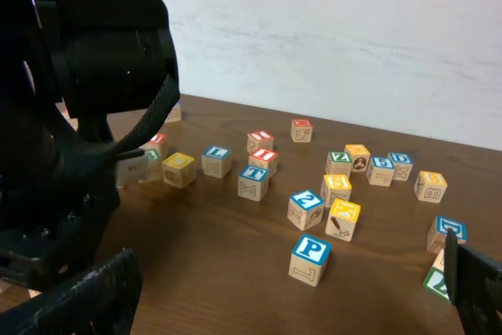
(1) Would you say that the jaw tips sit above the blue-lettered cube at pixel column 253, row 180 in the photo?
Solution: no
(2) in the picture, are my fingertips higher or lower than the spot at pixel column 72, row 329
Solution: higher
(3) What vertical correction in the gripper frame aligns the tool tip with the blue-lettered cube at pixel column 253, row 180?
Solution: down 0.093 m
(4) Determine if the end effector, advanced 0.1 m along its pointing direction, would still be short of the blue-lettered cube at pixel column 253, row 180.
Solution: yes
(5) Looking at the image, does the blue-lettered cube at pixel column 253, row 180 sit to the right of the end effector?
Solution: no
